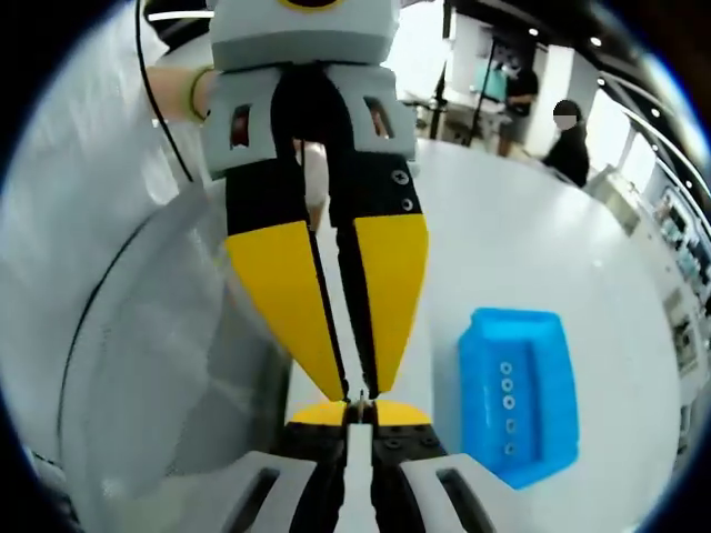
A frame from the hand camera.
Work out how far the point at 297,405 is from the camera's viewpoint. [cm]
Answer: 19.1 centimeters
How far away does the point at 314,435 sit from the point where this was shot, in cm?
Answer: 6.7 centimeters
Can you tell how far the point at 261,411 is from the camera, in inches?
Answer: 7.6 inches
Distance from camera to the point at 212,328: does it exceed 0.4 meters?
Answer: No
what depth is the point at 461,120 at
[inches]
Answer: 74.3 inches
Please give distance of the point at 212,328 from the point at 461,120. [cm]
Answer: 274.8 centimeters
